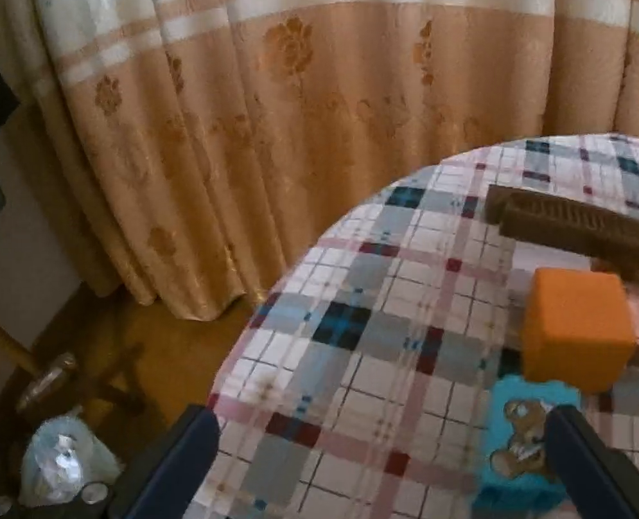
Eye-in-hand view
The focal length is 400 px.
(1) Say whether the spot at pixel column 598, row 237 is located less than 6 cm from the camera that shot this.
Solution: no
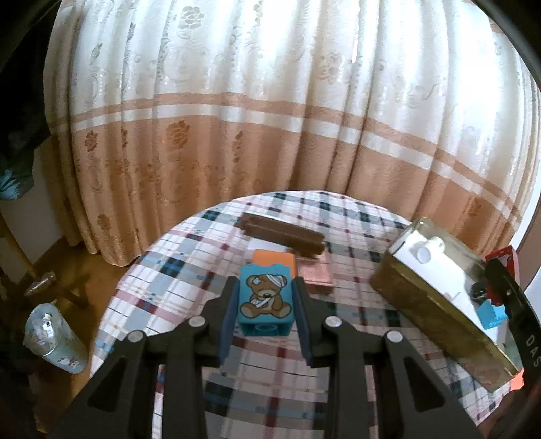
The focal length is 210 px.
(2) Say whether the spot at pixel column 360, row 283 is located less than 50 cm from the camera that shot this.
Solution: yes
